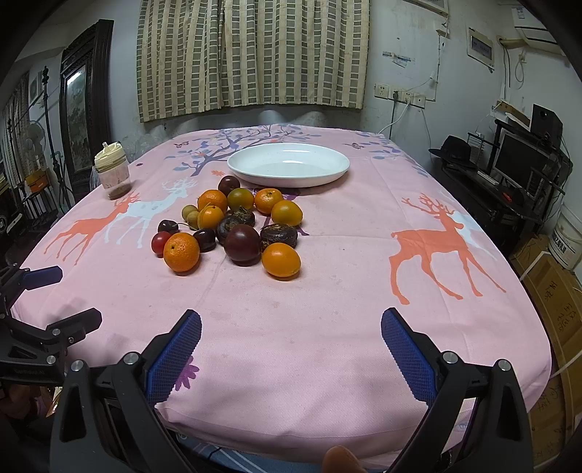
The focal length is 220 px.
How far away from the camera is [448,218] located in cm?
31.9

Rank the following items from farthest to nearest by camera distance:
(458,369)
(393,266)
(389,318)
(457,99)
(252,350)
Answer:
(457,99)
(393,266)
(252,350)
(389,318)
(458,369)

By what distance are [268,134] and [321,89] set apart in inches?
20.25

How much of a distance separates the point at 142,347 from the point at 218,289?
0.318ft

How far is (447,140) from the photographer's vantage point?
0.975m

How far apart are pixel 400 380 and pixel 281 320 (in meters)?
0.112

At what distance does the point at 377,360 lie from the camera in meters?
0.151

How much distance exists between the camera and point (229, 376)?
0.139m

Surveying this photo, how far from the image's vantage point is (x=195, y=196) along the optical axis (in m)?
0.377

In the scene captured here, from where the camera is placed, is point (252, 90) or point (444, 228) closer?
point (444, 228)

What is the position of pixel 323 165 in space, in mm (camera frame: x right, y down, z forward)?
(69, -185, 478)

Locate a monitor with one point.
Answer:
(520,160)

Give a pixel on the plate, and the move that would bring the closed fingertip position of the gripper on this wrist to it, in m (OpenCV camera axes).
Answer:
(289, 168), offset (-0.007, -0.208, 0.336)

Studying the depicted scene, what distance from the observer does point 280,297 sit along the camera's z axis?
20.7cm

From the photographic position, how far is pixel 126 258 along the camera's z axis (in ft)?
0.806

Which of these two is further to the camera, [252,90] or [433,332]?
[252,90]

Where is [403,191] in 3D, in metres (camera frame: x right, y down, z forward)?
(0.217, -0.109, 0.388)

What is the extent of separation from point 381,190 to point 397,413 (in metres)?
0.372

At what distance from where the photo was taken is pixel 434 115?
1036 mm
